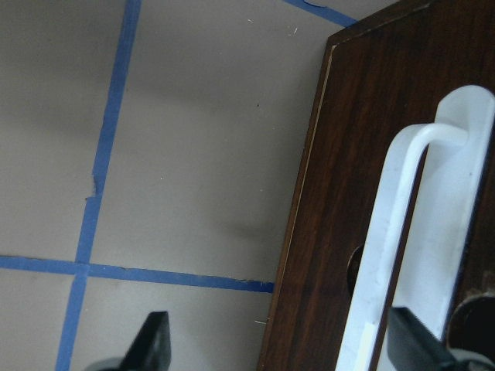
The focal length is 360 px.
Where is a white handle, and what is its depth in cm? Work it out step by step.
Location: (458, 137)
Edges: (371, 220), (463, 242)
Size in pixels = √((463 - 371)² + (242 - 220)²) = 95 px
Real size ≈ 3.9 cm
Distance = focal length · real size / size in pixels = 360 · 3.9 / 95 = 14.8 cm
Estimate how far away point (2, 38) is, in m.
0.232
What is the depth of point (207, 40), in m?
0.276
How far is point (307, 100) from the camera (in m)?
0.311
